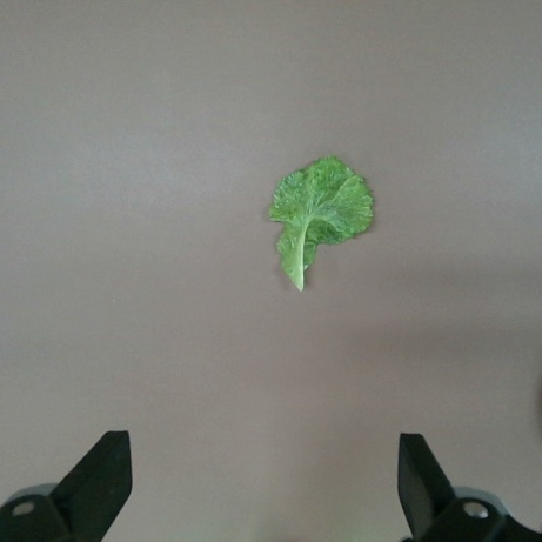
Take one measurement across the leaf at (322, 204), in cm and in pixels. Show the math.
Actual span ≈ 13.8 cm
Opposite edges: (278, 247), (355, 174)
Apparent span = √((355 − 278)² + (247 − 174)²) = 106 px
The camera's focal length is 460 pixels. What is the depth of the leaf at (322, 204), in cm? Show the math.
Distance from the camera = focal length × actual span ÷ apparent span = 460 × 13.8 ÷ 106 = 59.9 cm
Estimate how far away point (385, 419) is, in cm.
64.8
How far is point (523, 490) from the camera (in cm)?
65.8
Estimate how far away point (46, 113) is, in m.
0.592
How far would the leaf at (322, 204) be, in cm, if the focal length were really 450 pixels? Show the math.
Distance from the camera = focal length × actual span ÷ apparent span = 450 × 13.8 ÷ 106 = 58.6 cm
